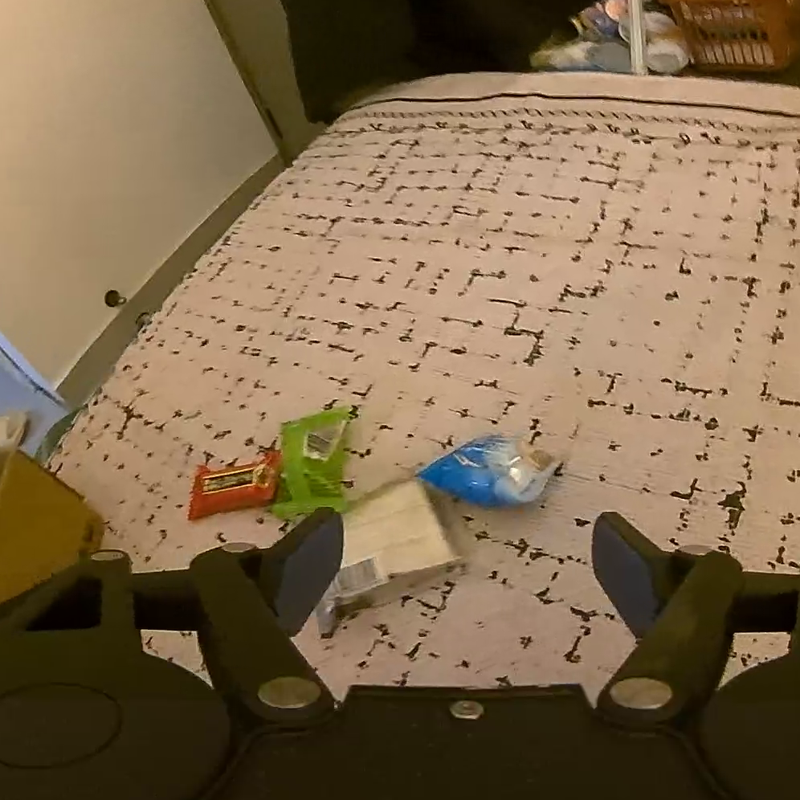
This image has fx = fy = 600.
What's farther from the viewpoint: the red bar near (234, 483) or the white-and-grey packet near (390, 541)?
the red bar
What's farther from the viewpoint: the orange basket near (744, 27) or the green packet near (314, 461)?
the orange basket
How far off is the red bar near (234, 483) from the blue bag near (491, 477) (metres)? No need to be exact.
around 0.15 metres
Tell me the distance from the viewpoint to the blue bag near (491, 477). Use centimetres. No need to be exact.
around 25 centimetres
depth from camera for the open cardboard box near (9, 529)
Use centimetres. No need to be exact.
around 26 centimetres
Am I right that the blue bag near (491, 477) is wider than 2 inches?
no
